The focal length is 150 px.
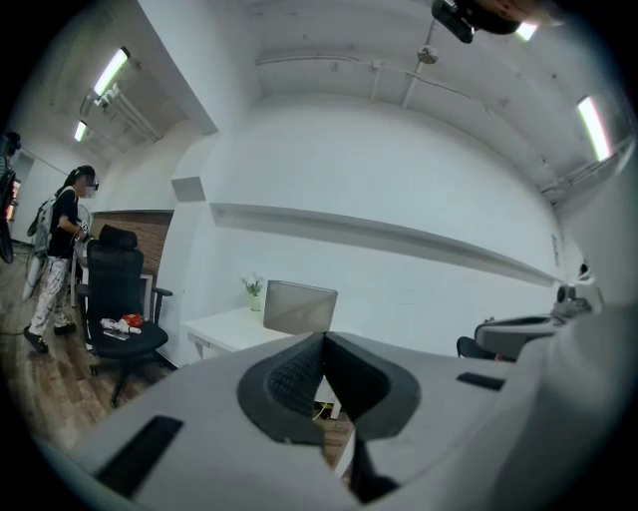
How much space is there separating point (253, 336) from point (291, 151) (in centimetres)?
132.6

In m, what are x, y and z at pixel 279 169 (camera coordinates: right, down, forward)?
(-0.322, -0.672, 1.061)

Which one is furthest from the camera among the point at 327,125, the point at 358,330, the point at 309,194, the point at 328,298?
the point at 327,125

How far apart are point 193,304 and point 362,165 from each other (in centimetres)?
173.6

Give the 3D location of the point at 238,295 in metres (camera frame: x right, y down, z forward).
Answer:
(-0.636, 0.318, 1.060)

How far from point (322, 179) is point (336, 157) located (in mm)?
253

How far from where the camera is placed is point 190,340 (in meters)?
0.459

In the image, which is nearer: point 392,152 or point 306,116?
point 392,152

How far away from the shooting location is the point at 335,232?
111.2 centimetres

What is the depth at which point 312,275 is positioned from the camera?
106.2 cm

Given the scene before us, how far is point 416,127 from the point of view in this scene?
1138 mm

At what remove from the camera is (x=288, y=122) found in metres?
1.183

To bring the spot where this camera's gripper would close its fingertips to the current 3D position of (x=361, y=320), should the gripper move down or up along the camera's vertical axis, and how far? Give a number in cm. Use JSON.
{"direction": "down", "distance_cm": 41.1}

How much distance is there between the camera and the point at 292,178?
103.7cm

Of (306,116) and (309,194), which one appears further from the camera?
(306,116)

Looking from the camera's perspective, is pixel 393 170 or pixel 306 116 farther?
pixel 306 116

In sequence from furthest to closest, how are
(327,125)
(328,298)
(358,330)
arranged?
(327,125)
(358,330)
(328,298)

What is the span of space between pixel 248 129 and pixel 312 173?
985 millimetres

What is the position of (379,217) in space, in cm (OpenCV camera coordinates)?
(39.0, -25.3, 94.9)

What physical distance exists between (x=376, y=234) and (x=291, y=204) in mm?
658

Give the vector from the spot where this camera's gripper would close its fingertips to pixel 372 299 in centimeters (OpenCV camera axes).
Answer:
(35.7, 26.6, 90.2)

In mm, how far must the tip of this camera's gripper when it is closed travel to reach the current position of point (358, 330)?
937

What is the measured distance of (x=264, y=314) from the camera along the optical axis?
0.688 meters

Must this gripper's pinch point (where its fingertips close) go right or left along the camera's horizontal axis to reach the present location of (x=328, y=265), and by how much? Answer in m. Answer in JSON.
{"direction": "right", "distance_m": 0.047}

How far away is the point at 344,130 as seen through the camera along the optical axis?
113.0 centimetres

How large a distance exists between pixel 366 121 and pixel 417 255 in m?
1.354

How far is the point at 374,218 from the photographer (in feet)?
3.110
